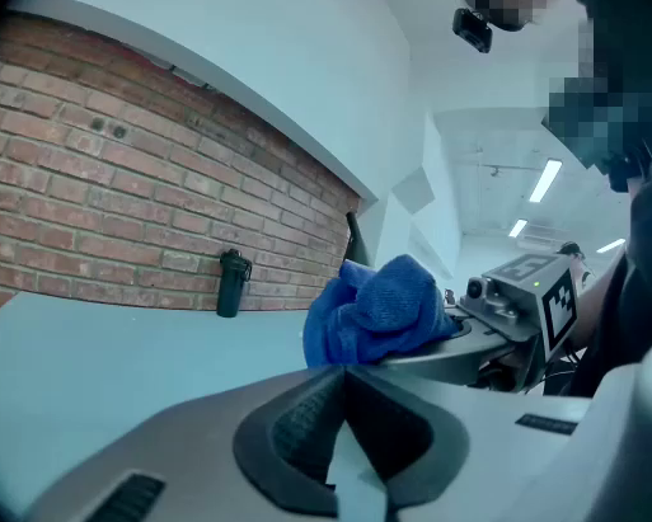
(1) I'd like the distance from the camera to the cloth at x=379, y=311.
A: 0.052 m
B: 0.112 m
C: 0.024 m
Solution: B
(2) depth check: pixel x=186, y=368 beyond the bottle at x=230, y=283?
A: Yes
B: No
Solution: B
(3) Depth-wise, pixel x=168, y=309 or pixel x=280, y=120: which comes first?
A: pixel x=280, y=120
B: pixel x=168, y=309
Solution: B
